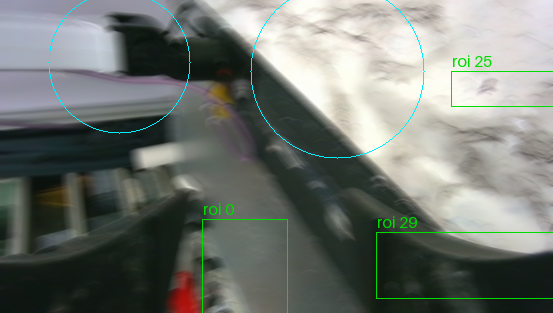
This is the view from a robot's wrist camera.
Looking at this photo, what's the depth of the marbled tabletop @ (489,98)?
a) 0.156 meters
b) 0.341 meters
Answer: a
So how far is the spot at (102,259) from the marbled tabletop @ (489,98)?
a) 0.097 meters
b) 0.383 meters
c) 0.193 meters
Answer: c
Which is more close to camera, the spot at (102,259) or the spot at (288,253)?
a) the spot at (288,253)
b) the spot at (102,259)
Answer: b
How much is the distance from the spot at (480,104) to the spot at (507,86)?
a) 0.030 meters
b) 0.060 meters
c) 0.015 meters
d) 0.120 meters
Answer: c
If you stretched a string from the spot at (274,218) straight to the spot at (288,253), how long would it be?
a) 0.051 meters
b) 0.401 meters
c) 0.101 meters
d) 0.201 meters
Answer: a
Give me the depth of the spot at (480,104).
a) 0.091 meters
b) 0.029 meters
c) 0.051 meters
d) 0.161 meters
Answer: d
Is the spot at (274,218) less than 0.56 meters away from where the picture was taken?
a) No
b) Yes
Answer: b
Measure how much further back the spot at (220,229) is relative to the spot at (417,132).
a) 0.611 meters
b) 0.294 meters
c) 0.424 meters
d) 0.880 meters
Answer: c
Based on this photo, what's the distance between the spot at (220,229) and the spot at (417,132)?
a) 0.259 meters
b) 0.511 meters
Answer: b
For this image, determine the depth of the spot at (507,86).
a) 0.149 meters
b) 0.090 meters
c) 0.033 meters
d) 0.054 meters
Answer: a
